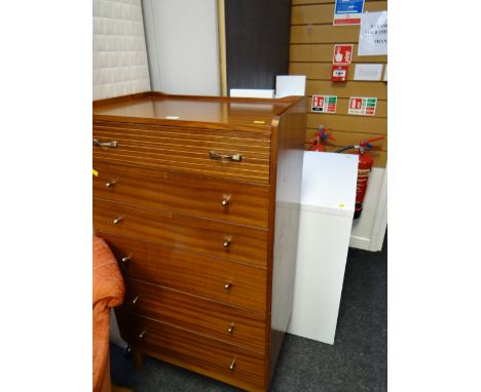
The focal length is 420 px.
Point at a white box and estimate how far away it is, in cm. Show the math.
Position in the image: (323, 242)
Endpoints: (315, 339), (333, 154)
Apparent size = sqrt((333 - 315)^2 + (339 - 154)^2) = 186 px
Actual size ≈ 91.1 cm
Distance = focal length * actual size / apparent size = 420 * 91.1 / 186 = 205.7 cm
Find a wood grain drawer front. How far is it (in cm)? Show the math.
Position in the image: (186, 150)
Endpoints: (94, 138), (268, 158)
Apparent size = sqrt((268 - 94)^2 + (158 - 138)^2) = 175 px
Actual size ≈ 62.0 cm
Distance = focal length * actual size / apparent size = 420 * 62.0 / 175 = 148.8 cm
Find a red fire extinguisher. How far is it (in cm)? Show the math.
Position in the image: (362, 170)
Endpoints: (356, 219), (366, 139)
Apparent size = sqrt((366 - 356)^2 + (219 - 139)^2) = 81 px
Actual size ≈ 50.2 cm
Distance = focal length * actual size / apparent size = 420 * 50.2 / 81 = 260.3 cm
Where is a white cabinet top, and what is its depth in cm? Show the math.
Position in the image: (329, 183)
Endpoints: (328, 153), (331, 213)
Apparent size = sqrt((331 - 328)^2 + (213 - 153)^2) = 60 px
Actual size ≈ 30.0 cm
Distance = focal length * actual size / apparent size = 420 * 30.0 / 60 = 210.0 cm
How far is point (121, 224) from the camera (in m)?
1.713
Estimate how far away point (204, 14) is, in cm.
178.1
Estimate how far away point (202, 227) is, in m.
1.584
